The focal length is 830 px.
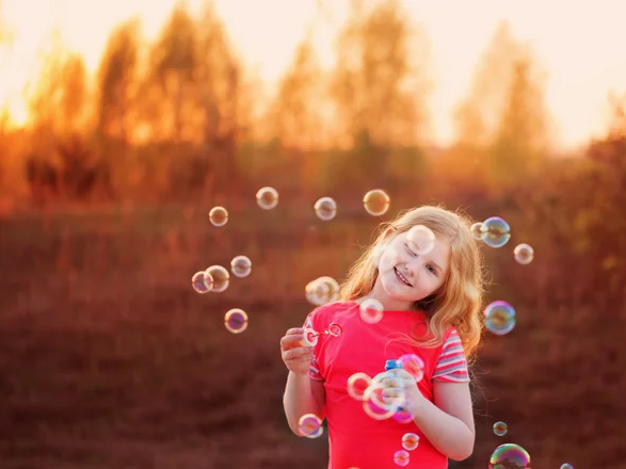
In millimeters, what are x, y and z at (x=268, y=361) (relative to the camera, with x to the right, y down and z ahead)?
(-455, 1296, 8467)

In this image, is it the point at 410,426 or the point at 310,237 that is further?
the point at 310,237

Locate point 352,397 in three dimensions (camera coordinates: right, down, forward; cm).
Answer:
(10, 43, 220)

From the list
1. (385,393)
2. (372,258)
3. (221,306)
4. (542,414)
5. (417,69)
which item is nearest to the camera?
(385,393)

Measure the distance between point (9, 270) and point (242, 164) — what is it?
10.4 ft

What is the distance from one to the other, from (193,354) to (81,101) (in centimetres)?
378

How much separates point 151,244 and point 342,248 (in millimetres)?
2370

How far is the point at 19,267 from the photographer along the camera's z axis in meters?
10.2

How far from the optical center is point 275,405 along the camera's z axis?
7718 millimetres

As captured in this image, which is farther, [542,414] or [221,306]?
[221,306]

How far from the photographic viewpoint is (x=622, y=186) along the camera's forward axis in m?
7.87

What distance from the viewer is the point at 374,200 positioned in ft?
11.6

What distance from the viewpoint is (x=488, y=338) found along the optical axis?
8.87m

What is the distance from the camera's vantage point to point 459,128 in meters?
12.0

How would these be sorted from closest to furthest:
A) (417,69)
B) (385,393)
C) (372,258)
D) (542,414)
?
(385,393), (372,258), (542,414), (417,69)

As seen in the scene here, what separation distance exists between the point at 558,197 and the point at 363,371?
7252 millimetres

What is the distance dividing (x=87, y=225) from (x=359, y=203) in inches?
146

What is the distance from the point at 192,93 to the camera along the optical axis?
10.9 metres

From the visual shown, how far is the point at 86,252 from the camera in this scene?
406 inches

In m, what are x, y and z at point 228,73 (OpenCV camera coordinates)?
(-1.07, -2.05, 10.56)

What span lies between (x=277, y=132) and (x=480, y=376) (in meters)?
4.65

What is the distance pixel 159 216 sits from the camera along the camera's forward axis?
10666 mm

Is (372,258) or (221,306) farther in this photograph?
(221,306)
